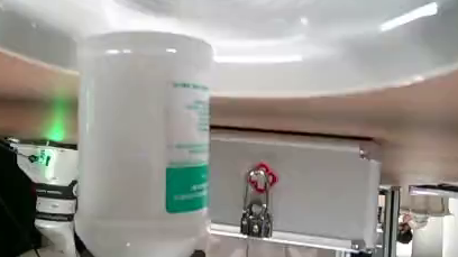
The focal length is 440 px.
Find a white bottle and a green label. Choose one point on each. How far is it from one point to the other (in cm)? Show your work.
White bottle: pixel (145, 79), depth ≈ 13.4 cm
Green label: pixel (186, 182), depth ≈ 13.8 cm
Offset in the image plane ≈ 3.5 cm
Depth offset = 13.8 − 13.4 = 0.4 cm
Distance = √(offset in the image plane² + depth offset²) = √(3.5² + 0.4²) = 3.5 cm
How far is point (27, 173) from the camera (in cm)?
124.0
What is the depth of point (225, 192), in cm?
49.3
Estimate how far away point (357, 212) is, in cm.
45.6
